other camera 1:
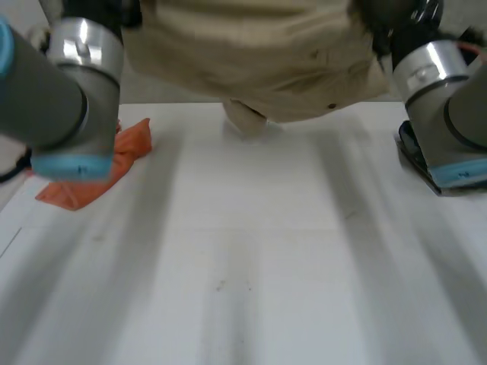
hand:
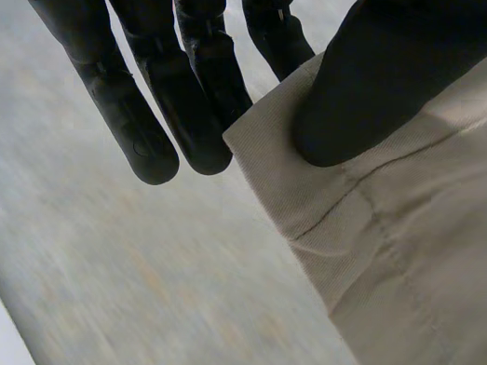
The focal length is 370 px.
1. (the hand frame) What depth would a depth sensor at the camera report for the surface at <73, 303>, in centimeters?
60.7 cm.
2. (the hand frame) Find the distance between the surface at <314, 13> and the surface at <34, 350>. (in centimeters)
77.0 cm.
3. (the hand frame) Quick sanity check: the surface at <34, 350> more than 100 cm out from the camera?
No.
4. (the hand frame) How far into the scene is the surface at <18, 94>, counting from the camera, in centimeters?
73.8 cm.
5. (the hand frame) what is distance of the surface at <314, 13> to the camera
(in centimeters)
70.1 cm.
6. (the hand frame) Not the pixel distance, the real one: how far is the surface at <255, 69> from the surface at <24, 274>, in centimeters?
54.7 cm.
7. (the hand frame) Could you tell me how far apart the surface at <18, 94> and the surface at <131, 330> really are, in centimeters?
51.8 cm.
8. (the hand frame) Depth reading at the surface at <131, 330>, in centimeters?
57.9 cm.
